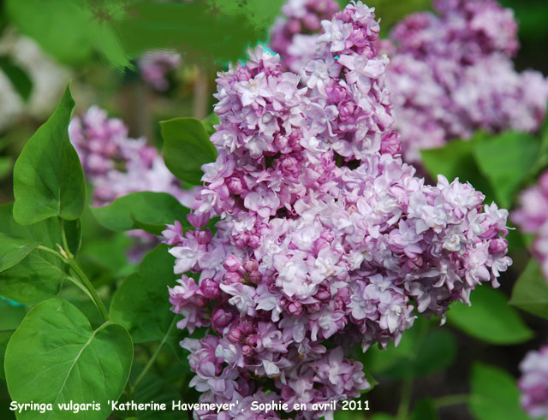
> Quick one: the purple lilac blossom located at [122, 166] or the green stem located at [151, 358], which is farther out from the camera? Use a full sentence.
Of the green stem located at [151, 358] and the purple lilac blossom located at [122, 166], the one farther from the camera is the purple lilac blossom.
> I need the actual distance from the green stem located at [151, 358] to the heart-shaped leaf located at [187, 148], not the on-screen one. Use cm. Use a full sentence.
distance from the green stem located at [151, 358] to the heart-shaped leaf located at [187, 148] is roughly 11.7 cm
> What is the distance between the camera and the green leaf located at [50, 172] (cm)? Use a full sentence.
As far as I can tell, the green leaf located at [50, 172] is 54.0 cm from the camera.
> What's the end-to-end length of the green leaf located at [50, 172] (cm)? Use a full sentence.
End to end, the green leaf located at [50, 172] spans about 7.3 cm.
